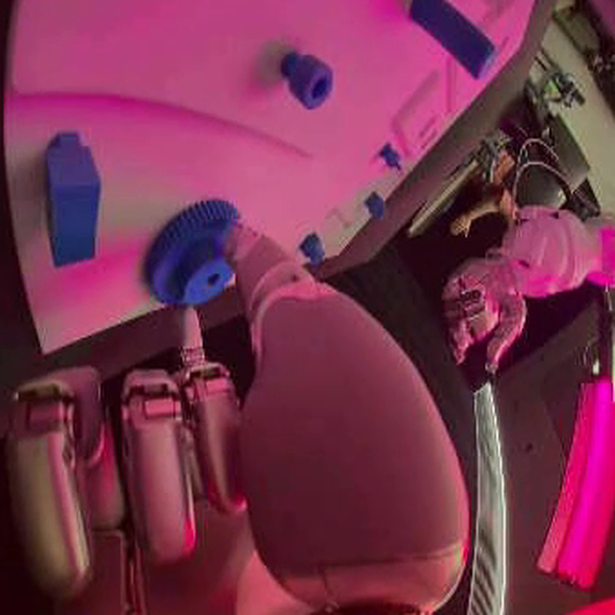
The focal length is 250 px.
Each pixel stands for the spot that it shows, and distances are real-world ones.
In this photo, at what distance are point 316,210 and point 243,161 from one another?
0.119 meters

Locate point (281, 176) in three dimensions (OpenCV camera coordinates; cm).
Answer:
(-1.3, -6.2, 13.9)

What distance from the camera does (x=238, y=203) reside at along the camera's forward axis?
0.129m

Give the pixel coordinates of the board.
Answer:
[194, 19]

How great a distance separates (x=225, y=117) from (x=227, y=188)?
42 mm

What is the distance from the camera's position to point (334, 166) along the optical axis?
6.94 inches

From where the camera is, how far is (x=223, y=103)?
68 mm

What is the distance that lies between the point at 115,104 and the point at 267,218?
121 mm

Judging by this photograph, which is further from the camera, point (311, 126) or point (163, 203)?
point (311, 126)

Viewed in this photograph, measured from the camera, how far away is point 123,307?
114mm

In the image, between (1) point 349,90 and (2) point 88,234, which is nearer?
(2) point 88,234

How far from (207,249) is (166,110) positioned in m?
0.059

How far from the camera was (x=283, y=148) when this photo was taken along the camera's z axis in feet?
0.393

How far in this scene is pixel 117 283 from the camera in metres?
0.098

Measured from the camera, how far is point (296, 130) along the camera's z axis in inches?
4.28

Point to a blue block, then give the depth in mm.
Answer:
(72, 194), 36 mm

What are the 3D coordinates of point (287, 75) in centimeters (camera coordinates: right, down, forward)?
(-0.4, -6.3, 7.1)

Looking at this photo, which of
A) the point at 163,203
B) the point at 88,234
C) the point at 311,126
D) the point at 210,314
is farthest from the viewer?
the point at 210,314

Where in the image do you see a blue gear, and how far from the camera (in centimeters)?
(194, 254), 11.0 centimeters

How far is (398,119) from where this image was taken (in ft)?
0.583
